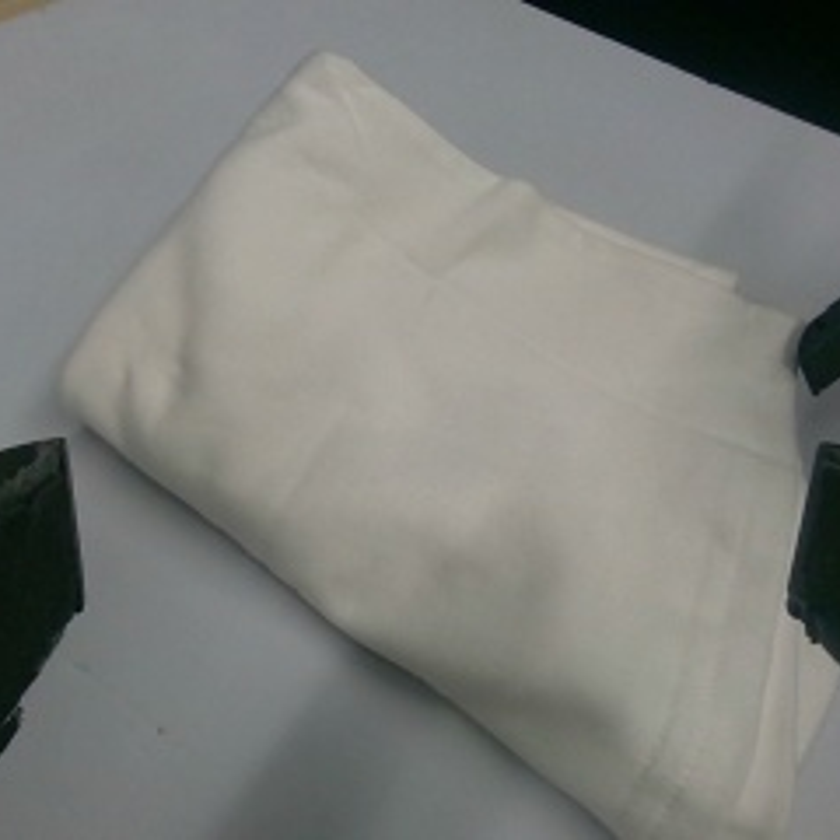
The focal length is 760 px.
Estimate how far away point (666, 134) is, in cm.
34.0
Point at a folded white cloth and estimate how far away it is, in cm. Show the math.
Location: (449, 474)
Endpoints: (196, 195), (830, 673)
Apparent span = √((830 − 196)² + (673 − 195)²) = 794 px
Physical span ≈ 19.7 cm
Depth = focal length × physical span / apparent span = 760 × 19.7 / 794 = 18.9 cm
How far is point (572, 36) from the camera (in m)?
0.390
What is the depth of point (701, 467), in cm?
18.5
